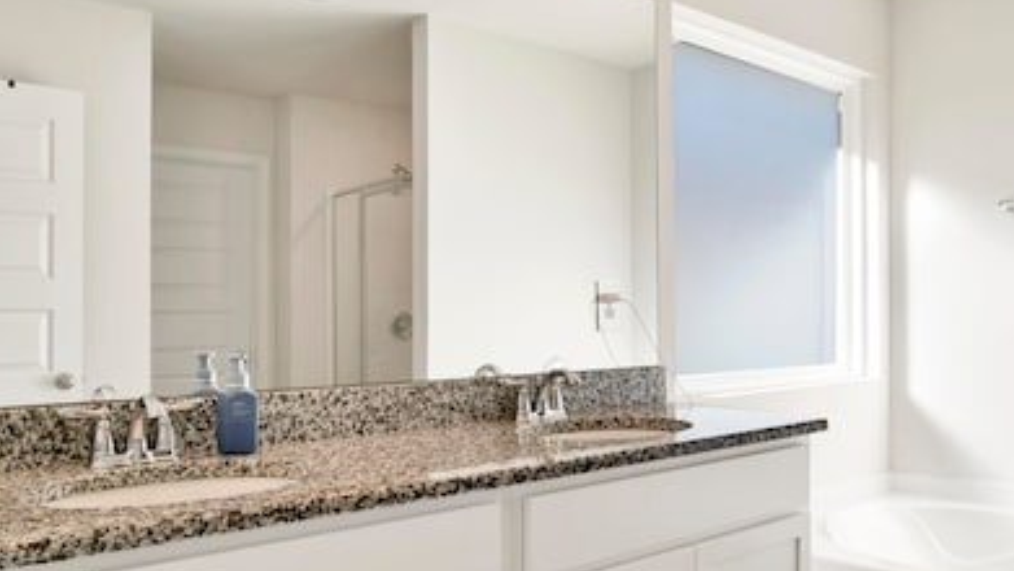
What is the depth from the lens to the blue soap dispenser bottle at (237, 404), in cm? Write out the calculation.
Edge pixels: (237, 352), (237, 456)
Actual size across the view: about 19.3 cm
Apparent size = 456 - 352 = 104 px
Focal length: about 910 px
Distance = focal length * actual size / apparent size = 910 * 19.3 / 104 = 168.9 cm
